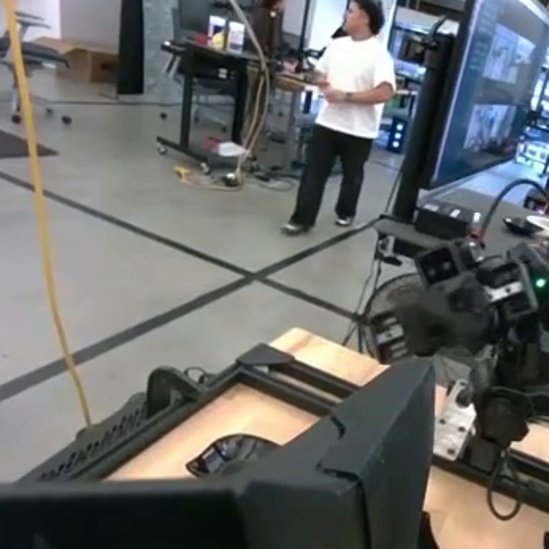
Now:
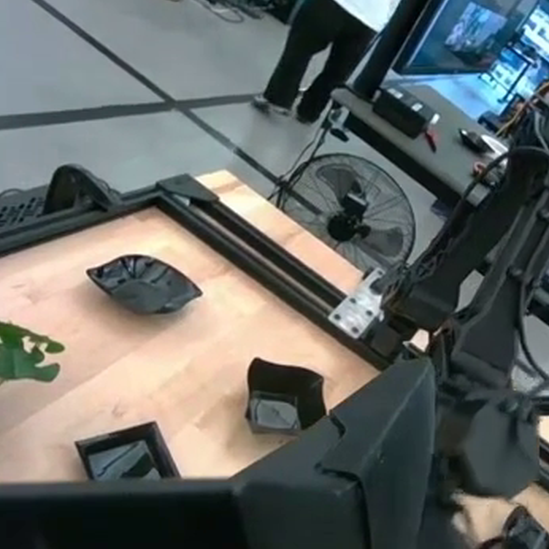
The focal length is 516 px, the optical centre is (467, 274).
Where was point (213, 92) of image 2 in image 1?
[283, 255]
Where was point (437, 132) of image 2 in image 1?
[482, 229]
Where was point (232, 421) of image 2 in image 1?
out of view
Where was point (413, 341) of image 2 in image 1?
[512, 447]
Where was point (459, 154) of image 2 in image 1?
[509, 242]
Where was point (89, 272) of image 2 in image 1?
[188, 465]
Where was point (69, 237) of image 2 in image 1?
[168, 435]
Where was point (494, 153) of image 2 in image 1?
[543, 230]
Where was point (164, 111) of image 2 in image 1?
[246, 286]
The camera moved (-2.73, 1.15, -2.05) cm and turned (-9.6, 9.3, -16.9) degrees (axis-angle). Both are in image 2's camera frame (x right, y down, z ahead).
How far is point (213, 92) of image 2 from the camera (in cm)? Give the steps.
Match in image 1: (283, 255)
Lens distortion: small
Corrected for the turn = (283, 255) rotated by (9.6, -9.3, 16.9) degrees = (204, 91)
Shift in x = 204 − 213 = -9 px, too small to triangulate
Estimated depth ≈ 286.3 cm
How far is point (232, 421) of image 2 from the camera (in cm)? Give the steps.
Match in image 1: out of view, so can't triangulate
Estimated depth ≈ 52.8 cm
